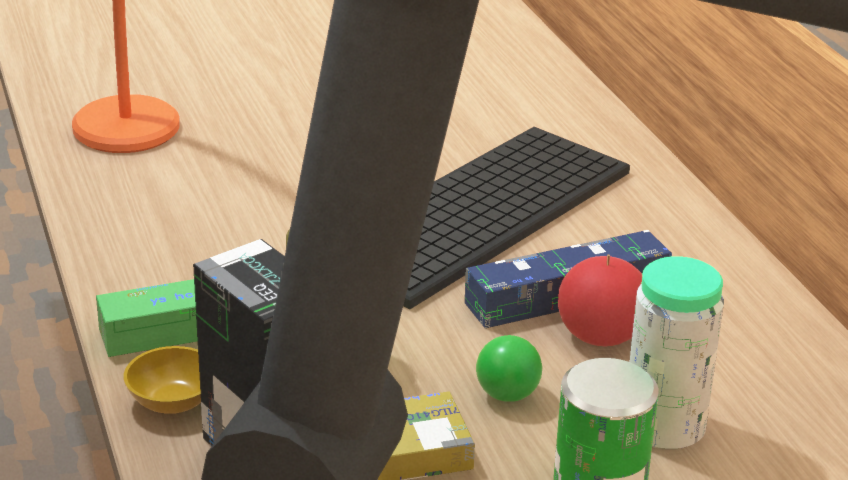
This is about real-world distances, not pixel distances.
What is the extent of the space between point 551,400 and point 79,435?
43.30 inches

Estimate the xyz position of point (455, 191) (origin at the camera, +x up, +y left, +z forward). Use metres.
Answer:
(0.050, -0.032, 1.691)

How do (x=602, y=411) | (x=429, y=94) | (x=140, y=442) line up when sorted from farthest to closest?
(x=140, y=442) > (x=602, y=411) > (x=429, y=94)

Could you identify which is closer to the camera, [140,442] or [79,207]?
[140,442]

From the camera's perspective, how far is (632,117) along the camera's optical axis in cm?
188.1

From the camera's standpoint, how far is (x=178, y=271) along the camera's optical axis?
62.12 inches

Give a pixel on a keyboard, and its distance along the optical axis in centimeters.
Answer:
[503,204], 166.9 centimeters

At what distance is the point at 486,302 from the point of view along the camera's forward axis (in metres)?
1.491

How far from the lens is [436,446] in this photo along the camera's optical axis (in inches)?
51.74

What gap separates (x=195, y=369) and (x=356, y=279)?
436 millimetres

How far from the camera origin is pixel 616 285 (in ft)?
4.739

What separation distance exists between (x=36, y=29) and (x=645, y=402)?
1.110 metres

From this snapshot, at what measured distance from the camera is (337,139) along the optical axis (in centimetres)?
97.2

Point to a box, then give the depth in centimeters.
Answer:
[431,440], 132.1 centimeters

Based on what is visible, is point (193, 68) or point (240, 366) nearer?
point (240, 366)

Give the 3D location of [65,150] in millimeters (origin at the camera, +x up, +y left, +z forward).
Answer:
(97, 388, 1780)

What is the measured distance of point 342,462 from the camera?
1.092m

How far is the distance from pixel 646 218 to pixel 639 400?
477 millimetres

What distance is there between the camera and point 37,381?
2436 mm
